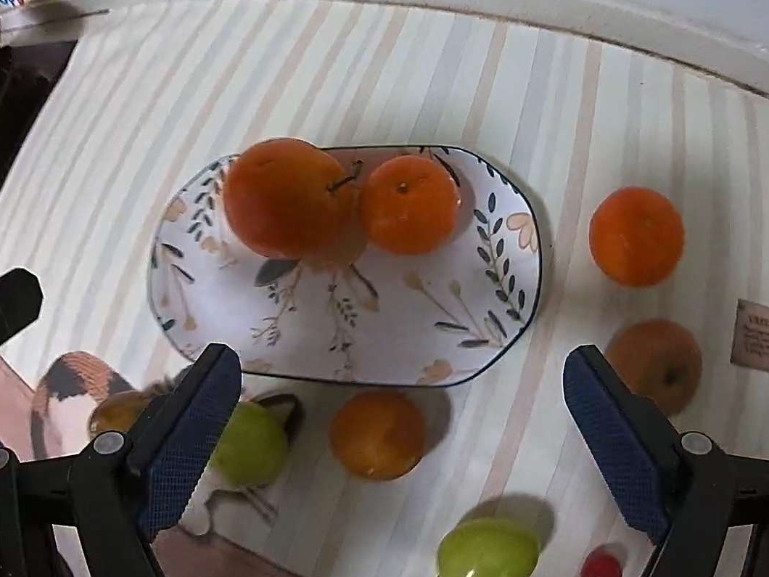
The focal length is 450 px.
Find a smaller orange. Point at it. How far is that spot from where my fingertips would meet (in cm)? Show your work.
Where the fingertips would meet: pixel (404, 352), depth ~ 12.9 cm
Smaller orange: pixel (408, 205), depth ~ 25.8 cm
Ahead = object depth - fingertip depth = 25.8 - 12.9 = 12.9 cm
Right of the fingertips ~ 0.3 cm
Down from the fingertips ~ -5.0 cm
Distance = sqrt(ahead**2 + right**2 + down**2) = sqrt(12.9**2 + 0.3**2 + (-5.0)**2) = 13.8 cm
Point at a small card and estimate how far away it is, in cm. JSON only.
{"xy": [767, 337], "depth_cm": 24.2}
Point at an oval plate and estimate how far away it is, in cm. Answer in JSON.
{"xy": [498, 316], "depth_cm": 26.6}
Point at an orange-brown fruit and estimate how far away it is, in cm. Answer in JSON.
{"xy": [376, 435], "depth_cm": 21.8}
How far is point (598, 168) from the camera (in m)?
0.308
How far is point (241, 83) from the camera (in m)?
0.385
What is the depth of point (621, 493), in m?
0.073
